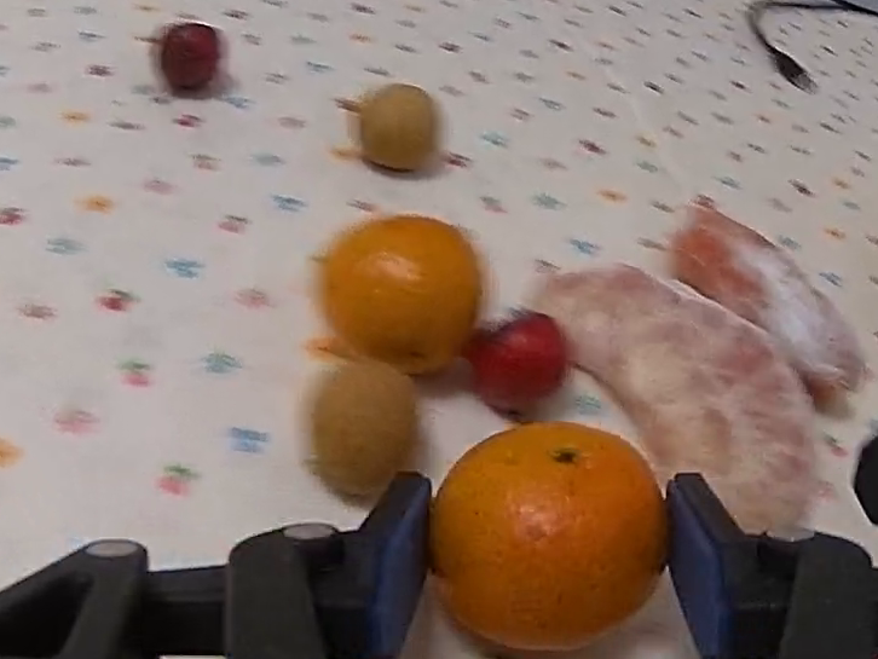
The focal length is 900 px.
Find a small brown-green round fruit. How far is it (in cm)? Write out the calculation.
Position in the image: (367, 423)
Opposite edges: (307, 433), (419, 433)
Size in the image = 419 − 307 = 112 px
Physical size ≈ 2.2 cm
Depth = focal length × physical size / size in the image = 900 × 2.2 / 112 = 17.7 cm
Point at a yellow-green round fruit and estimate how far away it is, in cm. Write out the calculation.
Position in the image: (400, 127)
Opposite edges: (390, 84), (406, 174)
Size in the image = √((406 − 390)² + (174 − 84)²) = 91 px
Physical size ≈ 2.8 cm
Depth = focal length × physical size / size in the image = 900 × 2.8 / 91 = 27.7 cm
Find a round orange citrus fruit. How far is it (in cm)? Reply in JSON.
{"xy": [548, 532], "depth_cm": 13.6}
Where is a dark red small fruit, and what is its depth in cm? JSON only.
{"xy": [189, 55], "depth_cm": 26.6}
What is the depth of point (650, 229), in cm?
28.7
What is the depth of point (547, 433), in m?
0.154
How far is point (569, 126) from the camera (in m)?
0.327
